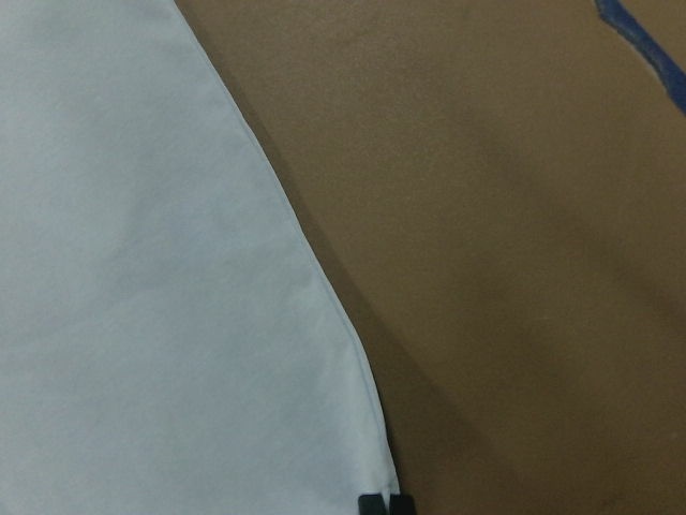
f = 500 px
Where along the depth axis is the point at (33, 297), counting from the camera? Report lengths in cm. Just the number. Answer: 21.7
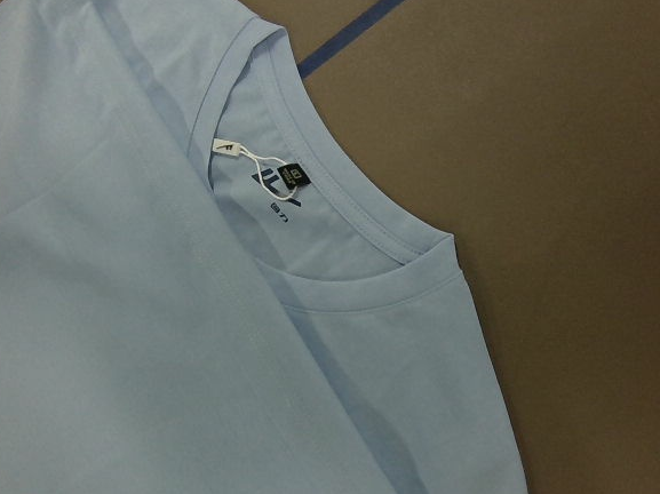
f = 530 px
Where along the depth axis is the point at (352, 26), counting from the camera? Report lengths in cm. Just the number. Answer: 30.6
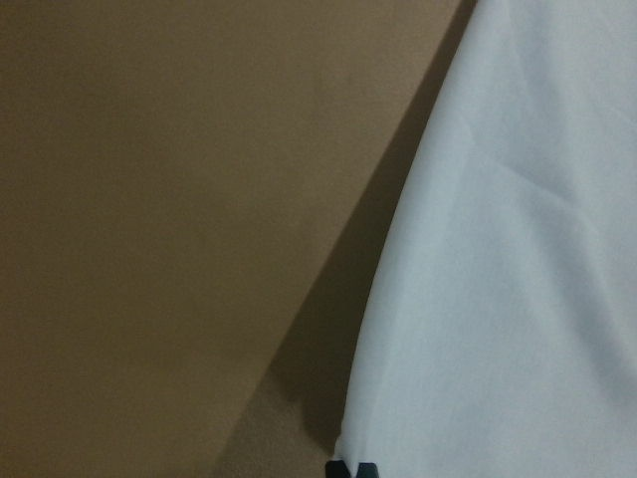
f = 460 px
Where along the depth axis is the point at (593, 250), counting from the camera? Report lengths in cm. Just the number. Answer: 22.9
